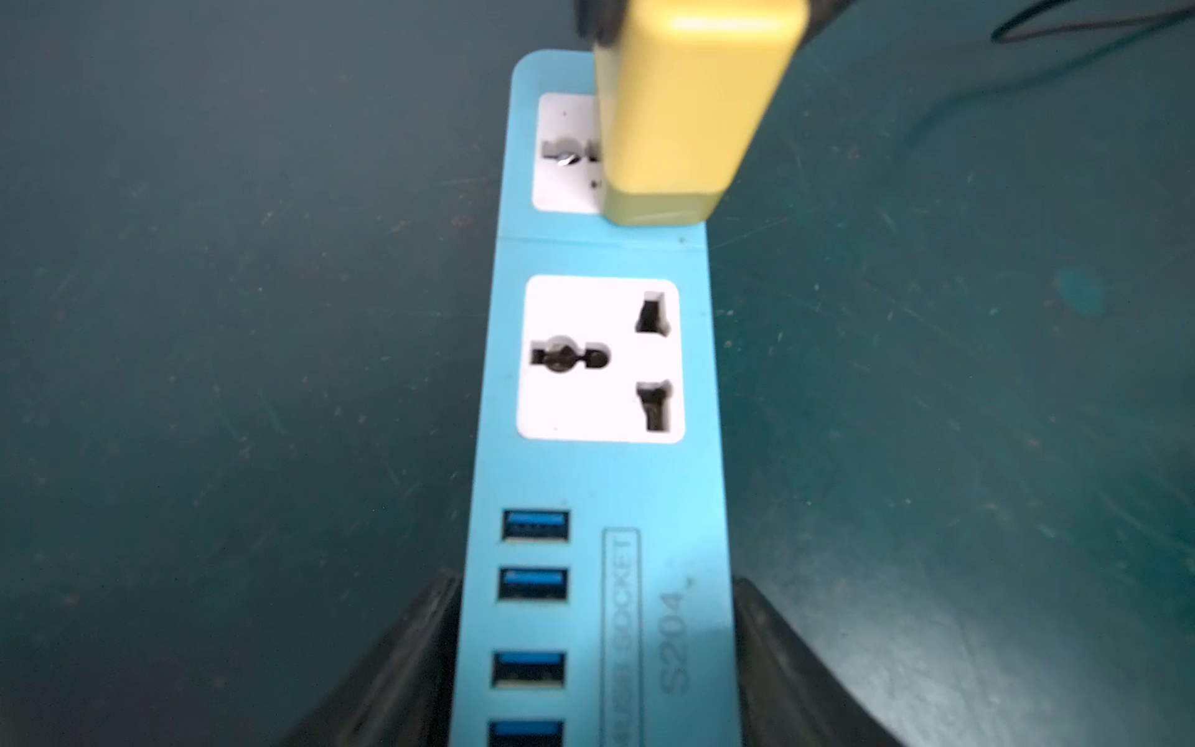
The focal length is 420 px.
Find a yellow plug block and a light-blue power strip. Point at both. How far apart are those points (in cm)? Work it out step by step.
Yellow plug block: at (694, 63), depth ≈ 6.4 cm
Light-blue power strip: at (595, 652), depth ≈ 7.3 cm
Offset across the image ≈ 9.2 cm
Depth offset = 7.3 - 6.4 = 0.9 cm
Distance = √(offset across the image² + depth offset²) = √(9.2² + 0.9²) = 9.2 cm
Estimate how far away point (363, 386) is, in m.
0.122
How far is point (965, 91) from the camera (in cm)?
13.9
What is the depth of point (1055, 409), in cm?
10.6
